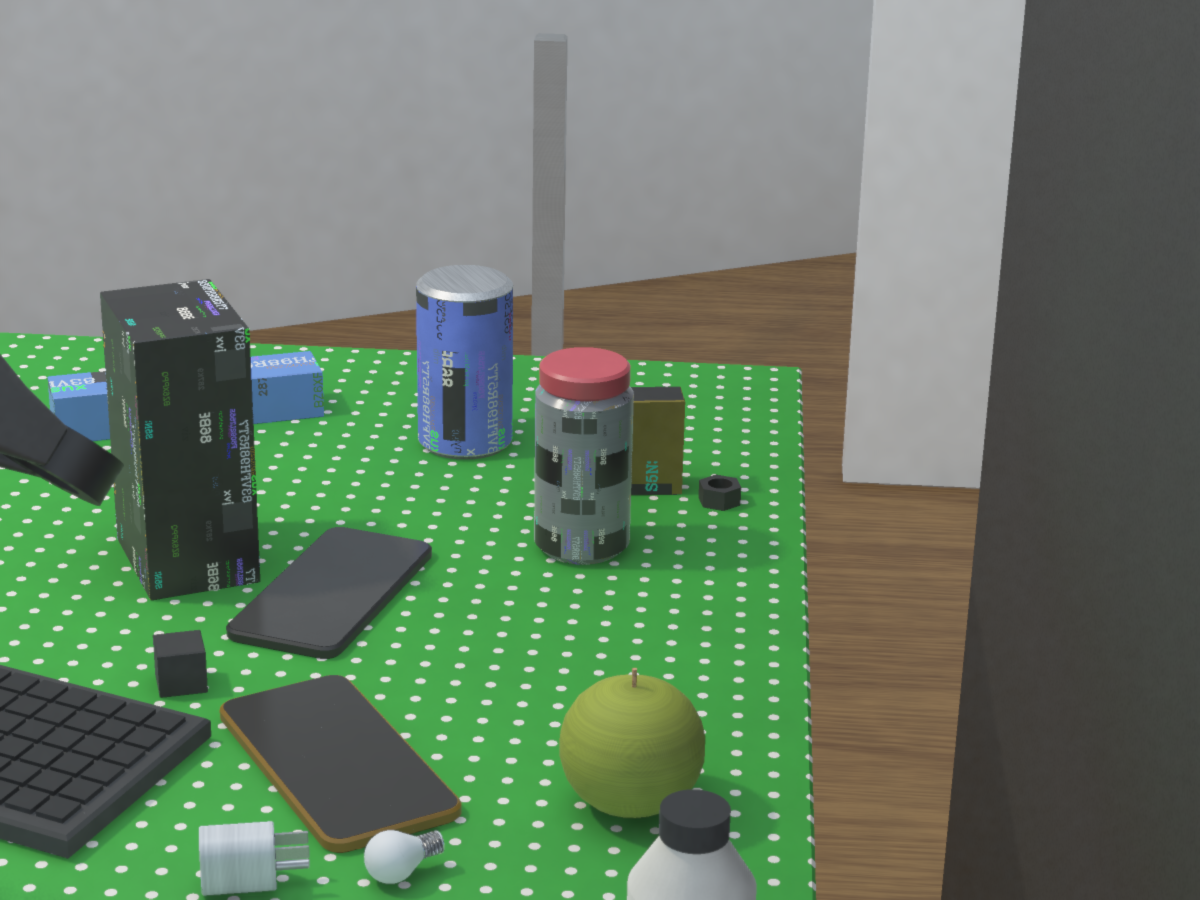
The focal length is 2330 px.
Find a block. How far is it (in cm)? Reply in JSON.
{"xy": [180, 663], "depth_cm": 130.0}
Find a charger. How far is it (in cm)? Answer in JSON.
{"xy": [247, 856], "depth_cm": 112.1}
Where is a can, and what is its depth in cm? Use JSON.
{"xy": [465, 361], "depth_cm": 157.8}
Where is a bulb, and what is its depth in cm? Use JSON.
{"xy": [399, 854], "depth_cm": 113.3}
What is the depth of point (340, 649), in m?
1.352
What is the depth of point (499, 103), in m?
4.299
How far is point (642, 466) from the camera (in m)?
1.555
